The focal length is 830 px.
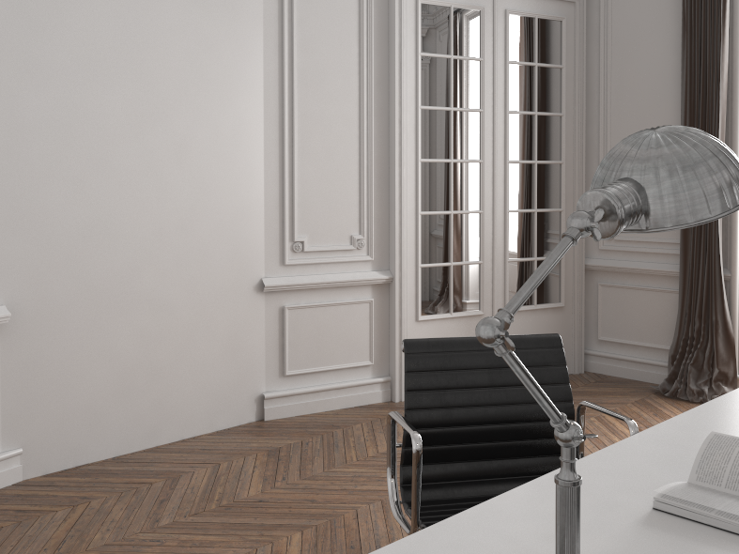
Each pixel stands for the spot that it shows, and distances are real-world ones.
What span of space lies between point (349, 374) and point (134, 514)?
1847 mm

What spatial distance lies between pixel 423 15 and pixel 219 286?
6.90 ft

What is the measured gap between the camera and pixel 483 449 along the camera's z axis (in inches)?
93.0

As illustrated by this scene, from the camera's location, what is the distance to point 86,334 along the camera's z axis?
161 inches

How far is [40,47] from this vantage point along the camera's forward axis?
12.5 ft

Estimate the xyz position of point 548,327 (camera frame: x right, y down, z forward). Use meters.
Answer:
(1.25, 0.35, 5.81)

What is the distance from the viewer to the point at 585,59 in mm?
5718

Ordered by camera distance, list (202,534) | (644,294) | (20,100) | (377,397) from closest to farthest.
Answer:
1. (202,534)
2. (20,100)
3. (377,397)
4. (644,294)

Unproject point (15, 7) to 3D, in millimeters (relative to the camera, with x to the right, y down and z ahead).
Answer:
(-1599, -1218, 3705)

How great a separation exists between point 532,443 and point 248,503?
167cm

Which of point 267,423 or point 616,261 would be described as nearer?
point 267,423

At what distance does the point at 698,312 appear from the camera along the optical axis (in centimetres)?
529

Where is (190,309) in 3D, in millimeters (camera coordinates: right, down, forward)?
(-955, 169, 4486)

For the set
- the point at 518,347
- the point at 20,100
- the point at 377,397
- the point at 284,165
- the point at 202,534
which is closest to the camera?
the point at 518,347

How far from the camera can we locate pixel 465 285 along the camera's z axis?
17.8 feet

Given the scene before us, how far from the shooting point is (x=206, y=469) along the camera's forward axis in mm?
4074

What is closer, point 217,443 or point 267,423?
point 217,443

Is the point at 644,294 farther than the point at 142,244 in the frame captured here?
Yes

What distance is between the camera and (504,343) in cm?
92

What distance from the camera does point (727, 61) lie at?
499 centimetres

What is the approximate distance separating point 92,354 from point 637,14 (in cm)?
409

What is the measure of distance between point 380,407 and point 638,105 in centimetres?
269

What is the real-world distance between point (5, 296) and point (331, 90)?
2.15 metres
